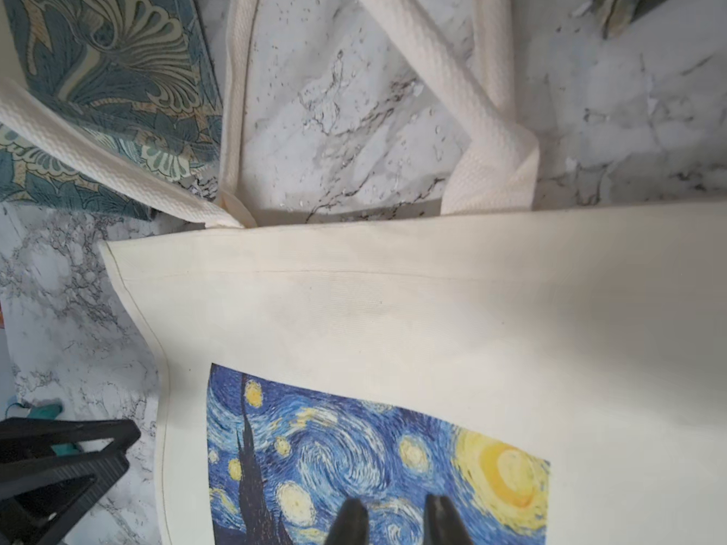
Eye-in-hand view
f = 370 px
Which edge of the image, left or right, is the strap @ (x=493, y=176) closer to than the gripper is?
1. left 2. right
2. right
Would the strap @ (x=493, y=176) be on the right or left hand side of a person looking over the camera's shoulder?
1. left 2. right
2. right
